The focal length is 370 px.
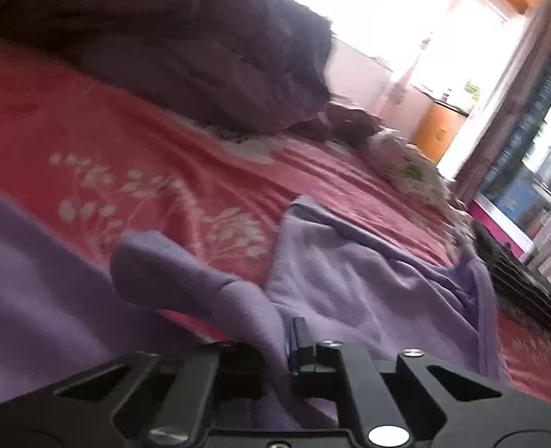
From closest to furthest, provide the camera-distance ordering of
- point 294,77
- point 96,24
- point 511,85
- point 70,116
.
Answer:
1. point 70,116
2. point 96,24
3. point 294,77
4. point 511,85

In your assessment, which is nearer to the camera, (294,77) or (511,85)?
(294,77)

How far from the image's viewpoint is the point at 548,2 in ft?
5.403

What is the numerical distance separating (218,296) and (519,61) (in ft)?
8.435

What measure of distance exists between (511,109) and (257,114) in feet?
6.891

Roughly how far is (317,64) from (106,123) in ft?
1.556

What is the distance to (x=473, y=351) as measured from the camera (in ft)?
1.021

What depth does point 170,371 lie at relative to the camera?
0.088m

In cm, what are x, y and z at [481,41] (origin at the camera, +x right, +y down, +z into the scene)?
(200.6, -181.2, 294.9)

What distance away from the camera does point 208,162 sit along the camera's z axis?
42.9 centimetres

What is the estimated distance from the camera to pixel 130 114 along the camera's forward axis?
1.416ft

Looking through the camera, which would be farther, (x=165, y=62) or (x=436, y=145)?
(x=436, y=145)

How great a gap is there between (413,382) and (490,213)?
2318mm

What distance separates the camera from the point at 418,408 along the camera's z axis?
7.2 cm

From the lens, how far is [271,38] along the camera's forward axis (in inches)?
23.84

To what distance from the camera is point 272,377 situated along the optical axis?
10.3 cm

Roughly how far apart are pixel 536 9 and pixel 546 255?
2.170 metres

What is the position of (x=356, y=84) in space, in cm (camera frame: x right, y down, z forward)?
(75.9, -132.3, 332.2)

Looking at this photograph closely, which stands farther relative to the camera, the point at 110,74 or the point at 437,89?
the point at 437,89

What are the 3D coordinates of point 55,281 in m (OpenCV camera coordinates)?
(-0.120, 0.030, 0.176)

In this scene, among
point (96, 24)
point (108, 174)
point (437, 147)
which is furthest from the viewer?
point (437, 147)

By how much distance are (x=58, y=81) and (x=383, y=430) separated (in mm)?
526

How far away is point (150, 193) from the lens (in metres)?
0.313
